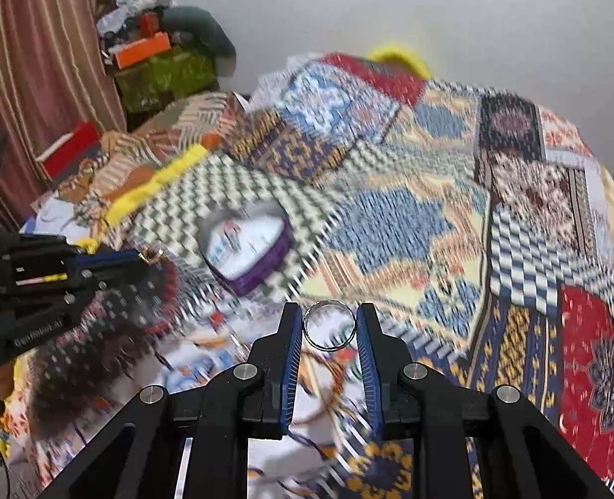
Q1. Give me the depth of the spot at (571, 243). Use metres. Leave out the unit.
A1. 0.320

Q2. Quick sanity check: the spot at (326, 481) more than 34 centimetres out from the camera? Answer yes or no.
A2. No

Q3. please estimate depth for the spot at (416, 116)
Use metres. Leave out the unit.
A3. 0.563

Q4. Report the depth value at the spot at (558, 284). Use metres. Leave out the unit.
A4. 0.241

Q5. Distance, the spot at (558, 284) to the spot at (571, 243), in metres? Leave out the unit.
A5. 0.148

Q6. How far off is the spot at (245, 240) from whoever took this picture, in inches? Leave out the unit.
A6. 12.4

